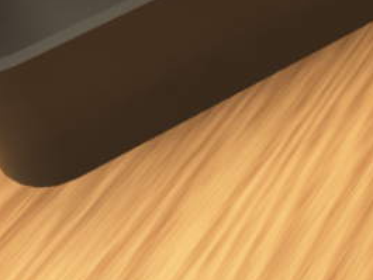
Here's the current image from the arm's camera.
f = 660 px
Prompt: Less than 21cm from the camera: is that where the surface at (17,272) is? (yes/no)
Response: no

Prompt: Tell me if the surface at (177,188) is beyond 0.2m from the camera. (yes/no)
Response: yes

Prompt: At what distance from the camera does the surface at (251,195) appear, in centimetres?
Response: Approximately 30.1cm.

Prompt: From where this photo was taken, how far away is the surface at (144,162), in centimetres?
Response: 31.7cm, roughly.

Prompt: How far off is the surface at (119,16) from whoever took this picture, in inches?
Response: It's roughly 10.0in from the lens.

